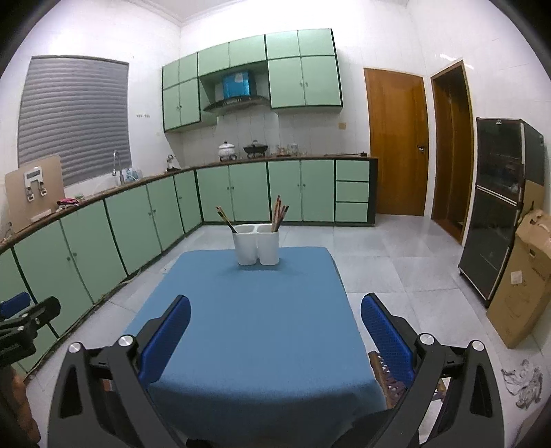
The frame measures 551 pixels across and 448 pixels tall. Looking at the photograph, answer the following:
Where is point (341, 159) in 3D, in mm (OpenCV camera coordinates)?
(691, -789, 2047)

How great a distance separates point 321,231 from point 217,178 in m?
1.377

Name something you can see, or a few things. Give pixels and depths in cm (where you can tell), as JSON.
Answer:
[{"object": "dark glass cabinet", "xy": [496, 207]}, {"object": "white two-cup utensil holder", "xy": [257, 244], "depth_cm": 68.8}, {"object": "cardboard box", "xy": [523, 283]}, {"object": "blue cloth", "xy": [255, 327], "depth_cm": 45.3}]

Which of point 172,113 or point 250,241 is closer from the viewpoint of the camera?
point 250,241

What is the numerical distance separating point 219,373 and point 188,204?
7.644 ft

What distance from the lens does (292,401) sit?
0.281m

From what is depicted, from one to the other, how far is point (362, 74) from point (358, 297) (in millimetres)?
2660

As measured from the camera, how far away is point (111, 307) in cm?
116.1

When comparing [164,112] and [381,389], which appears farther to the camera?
[164,112]

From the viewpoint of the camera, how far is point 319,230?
227.6 centimetres

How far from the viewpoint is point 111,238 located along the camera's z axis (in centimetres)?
130.9

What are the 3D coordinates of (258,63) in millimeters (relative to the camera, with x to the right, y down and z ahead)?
(-206, -2018, 1894)

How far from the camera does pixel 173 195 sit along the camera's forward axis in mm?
2088

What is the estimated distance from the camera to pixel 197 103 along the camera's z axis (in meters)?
2.188

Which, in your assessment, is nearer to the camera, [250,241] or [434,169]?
[250,241]

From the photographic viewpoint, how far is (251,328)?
45.2cm

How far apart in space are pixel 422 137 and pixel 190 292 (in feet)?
10.210

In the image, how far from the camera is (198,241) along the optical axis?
87.13 inches
